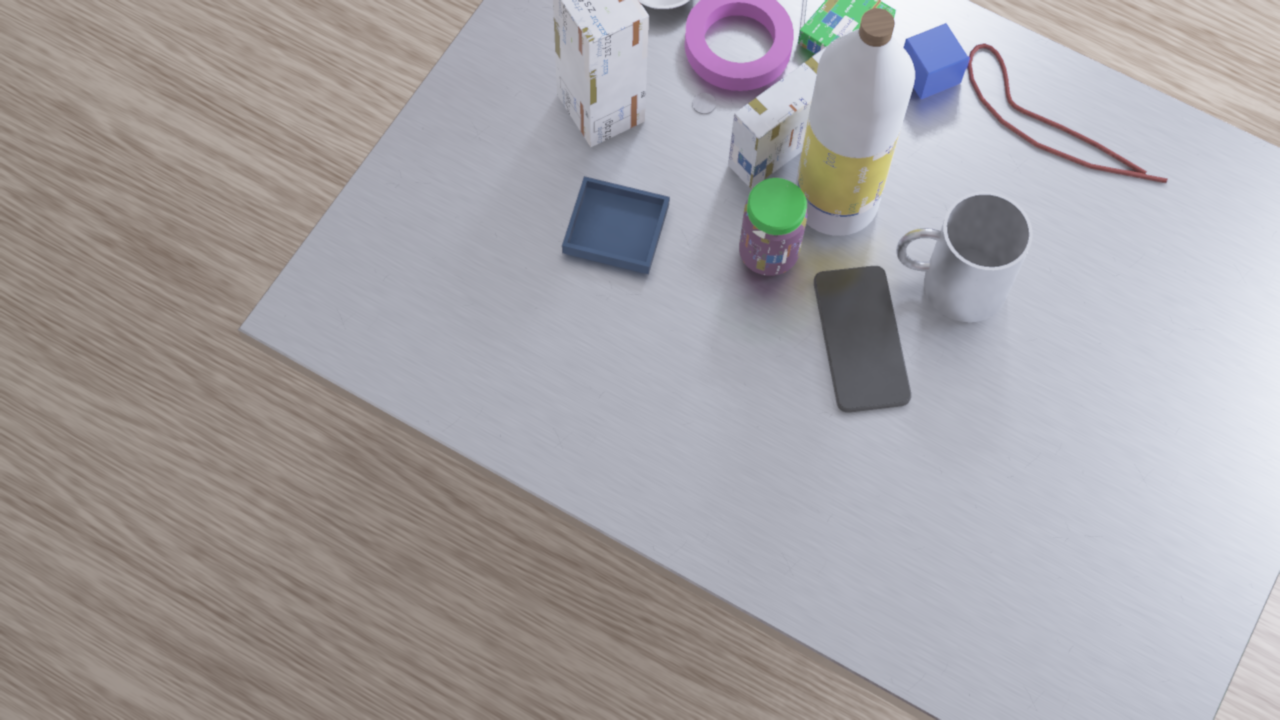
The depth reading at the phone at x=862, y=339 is 5.8 feet.
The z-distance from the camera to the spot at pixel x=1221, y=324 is 5.9 feet.
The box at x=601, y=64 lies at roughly 5.7 feet from the camera.
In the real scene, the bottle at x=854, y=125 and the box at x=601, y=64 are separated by 0.9 feet, point to point.
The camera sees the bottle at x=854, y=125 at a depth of 5.4 feet.
